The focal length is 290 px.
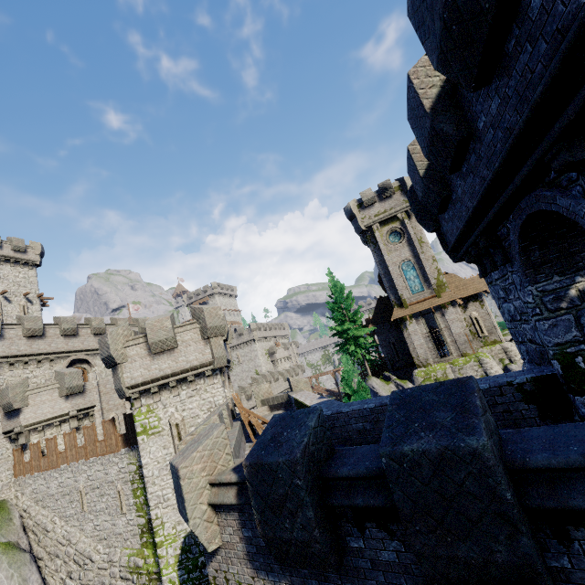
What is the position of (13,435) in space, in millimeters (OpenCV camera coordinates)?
(-21212, 10866, 22219)

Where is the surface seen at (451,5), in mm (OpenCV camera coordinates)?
(1847, -3348, 3406)

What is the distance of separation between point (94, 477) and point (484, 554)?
23941mm

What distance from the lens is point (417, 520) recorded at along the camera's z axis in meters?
3.76

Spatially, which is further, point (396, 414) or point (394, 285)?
point (394, 285)

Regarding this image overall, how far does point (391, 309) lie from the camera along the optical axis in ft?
116

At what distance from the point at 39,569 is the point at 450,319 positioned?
37.7 m

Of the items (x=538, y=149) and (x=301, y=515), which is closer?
(x=538, y=149)

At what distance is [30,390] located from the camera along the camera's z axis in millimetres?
22766

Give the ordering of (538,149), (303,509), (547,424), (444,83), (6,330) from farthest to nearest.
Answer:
(6,330) > (547,424) > (444,83) > (303,509) > (538,149)

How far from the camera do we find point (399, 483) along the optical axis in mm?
3895

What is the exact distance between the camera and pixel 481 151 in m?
5.17

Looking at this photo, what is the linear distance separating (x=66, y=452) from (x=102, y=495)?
4340 millimetres

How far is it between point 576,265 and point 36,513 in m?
32.5

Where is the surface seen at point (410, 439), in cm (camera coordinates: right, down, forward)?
(160, 199, 396)

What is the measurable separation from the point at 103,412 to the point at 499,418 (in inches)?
1172

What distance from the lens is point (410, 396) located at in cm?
475

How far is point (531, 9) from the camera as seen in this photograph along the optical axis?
117 inches

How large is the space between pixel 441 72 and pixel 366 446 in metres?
6.36

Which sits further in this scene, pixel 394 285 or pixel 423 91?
pixel 394 285

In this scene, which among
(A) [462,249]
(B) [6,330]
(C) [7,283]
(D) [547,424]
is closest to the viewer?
(D) [547,424]

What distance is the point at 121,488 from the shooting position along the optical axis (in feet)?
60.2

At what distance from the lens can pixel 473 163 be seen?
18.6 feet
